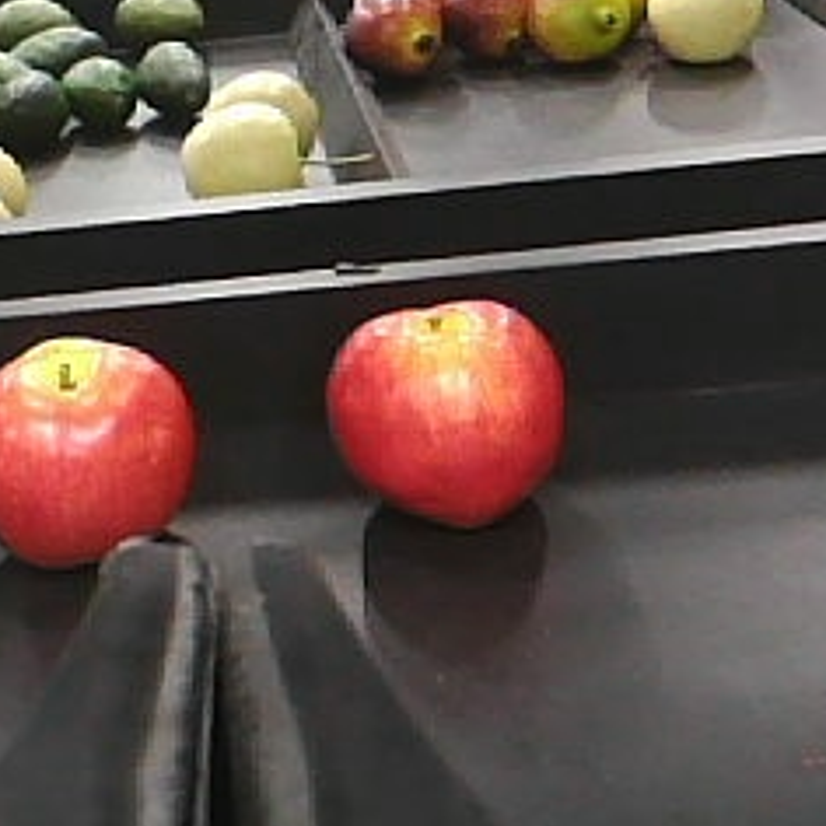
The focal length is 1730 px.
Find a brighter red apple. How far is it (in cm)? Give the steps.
Position in the image: (442, 397)
Endpoints: (330, 414), (561, 414)
Size in pixels = 561 - 330 = 231 px
Real size ≈ 9.3 cm
Distance from the camera = focal length × real size / size in pixels = 1730 × 9.3 / 231 = 69.6 cm
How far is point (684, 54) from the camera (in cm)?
131.6
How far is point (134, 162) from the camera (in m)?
1.256
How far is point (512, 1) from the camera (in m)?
1.377
